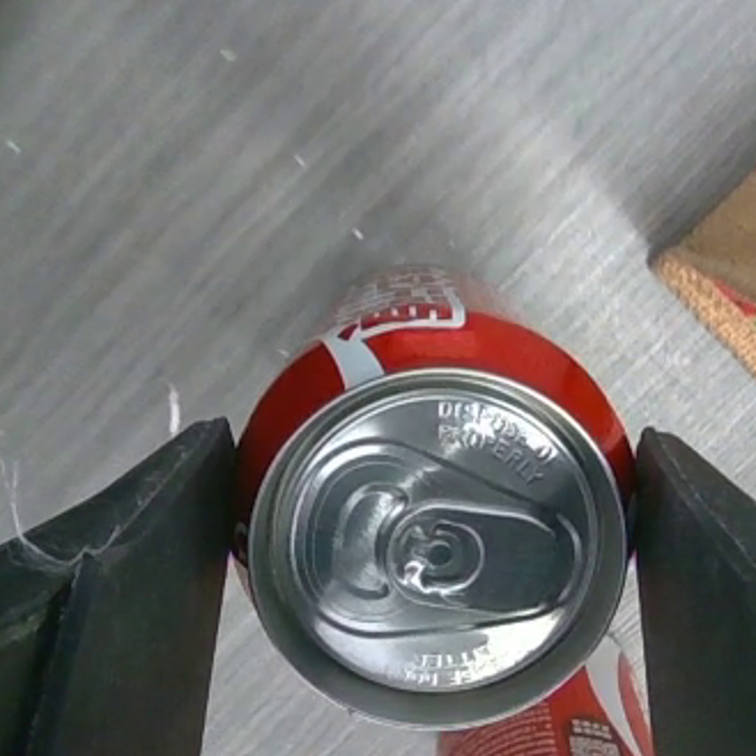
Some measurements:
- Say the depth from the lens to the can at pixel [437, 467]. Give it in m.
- 0.127 metres
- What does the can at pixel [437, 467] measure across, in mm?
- 60 millimetres
